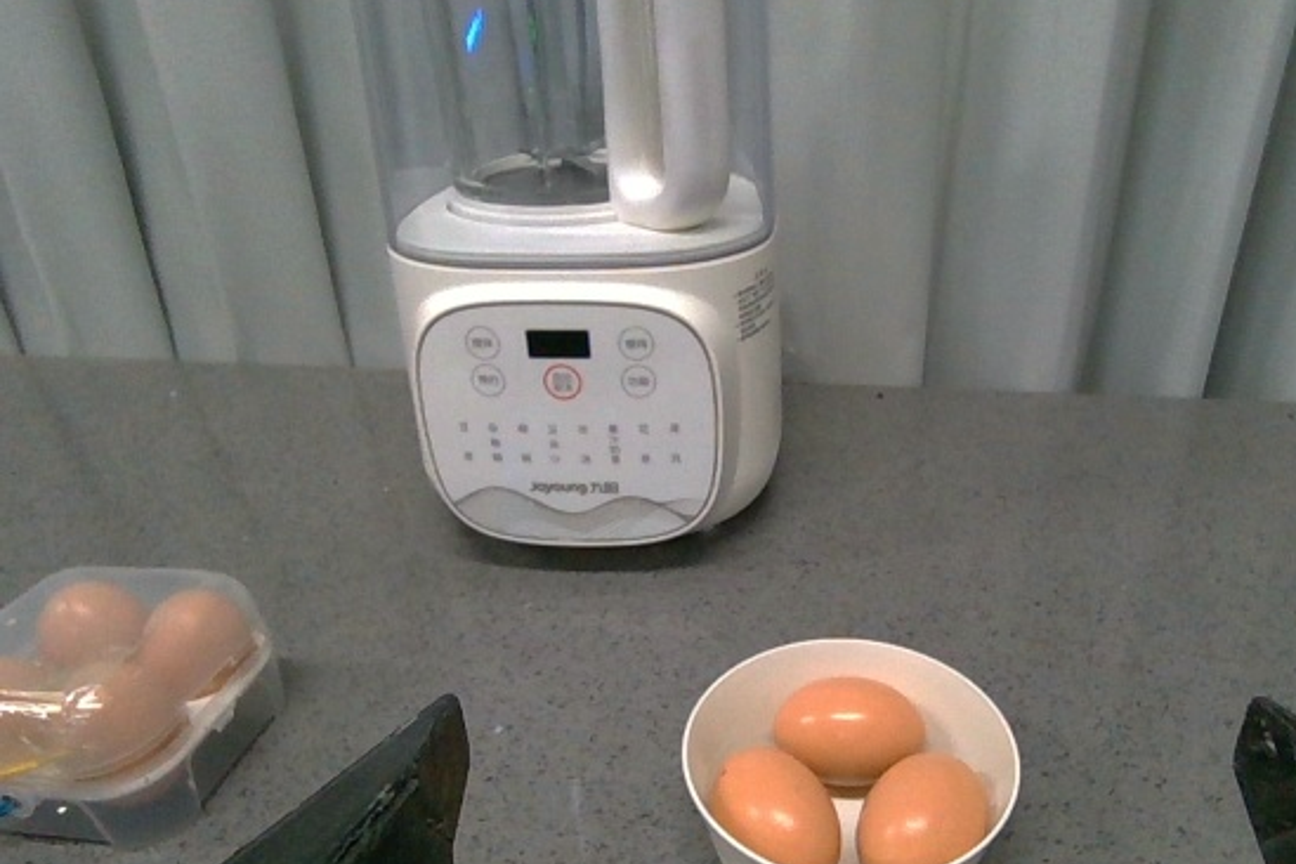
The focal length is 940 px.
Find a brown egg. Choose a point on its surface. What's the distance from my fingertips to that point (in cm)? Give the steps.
Where the fingertips would meet: at (830, 721), depth ≈ 10.0 cm
Brown egg: at (768, 803), depth ≈ 32.0 cm
Forward = object depth - fingertip depth = 32.0 - 10.0 = 22.0 cm
Right of the fingertips ≈ -0.4 cm
Down from the fingertips ≈ 7.7 cm
Total distance = sqrt(forward^2 + right^2 + down^2) = sqrt(22.0^2 + (-0.4)^2 + 7.7^2) = 23.3 cm
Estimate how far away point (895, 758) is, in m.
0.352
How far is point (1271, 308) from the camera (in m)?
0.713
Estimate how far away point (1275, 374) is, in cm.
73.1
